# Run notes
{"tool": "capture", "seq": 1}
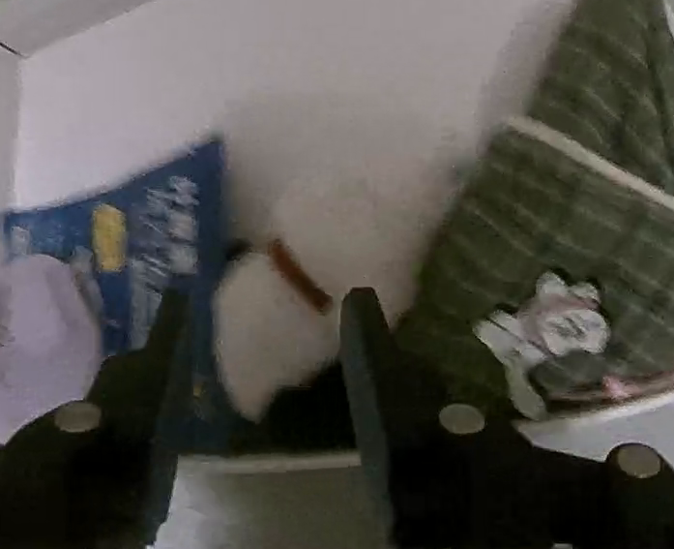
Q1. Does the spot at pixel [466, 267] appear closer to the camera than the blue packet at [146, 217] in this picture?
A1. yes

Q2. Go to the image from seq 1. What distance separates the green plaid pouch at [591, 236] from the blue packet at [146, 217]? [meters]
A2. approx. 0.148 m

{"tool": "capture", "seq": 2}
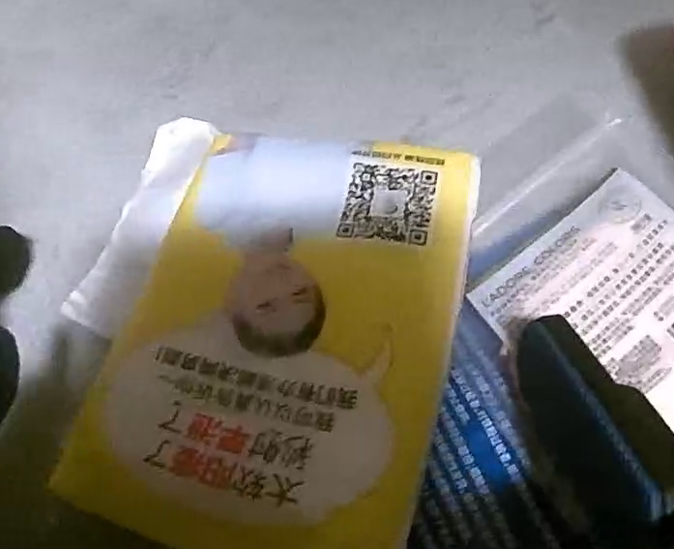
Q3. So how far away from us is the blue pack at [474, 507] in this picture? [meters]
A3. approx. 0.106 m

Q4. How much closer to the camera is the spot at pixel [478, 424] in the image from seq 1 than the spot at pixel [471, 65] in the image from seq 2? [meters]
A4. 0.083 m

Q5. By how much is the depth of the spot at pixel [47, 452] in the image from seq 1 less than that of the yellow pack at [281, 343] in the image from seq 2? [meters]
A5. 0.039 m

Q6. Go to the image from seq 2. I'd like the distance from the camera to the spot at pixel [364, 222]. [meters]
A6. approx. 0.125 m

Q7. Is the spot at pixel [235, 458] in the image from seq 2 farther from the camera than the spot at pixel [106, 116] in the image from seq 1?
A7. no

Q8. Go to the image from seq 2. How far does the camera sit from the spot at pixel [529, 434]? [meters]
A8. approx. 0.110 m

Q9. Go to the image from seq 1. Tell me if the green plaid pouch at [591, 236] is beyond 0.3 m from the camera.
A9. no

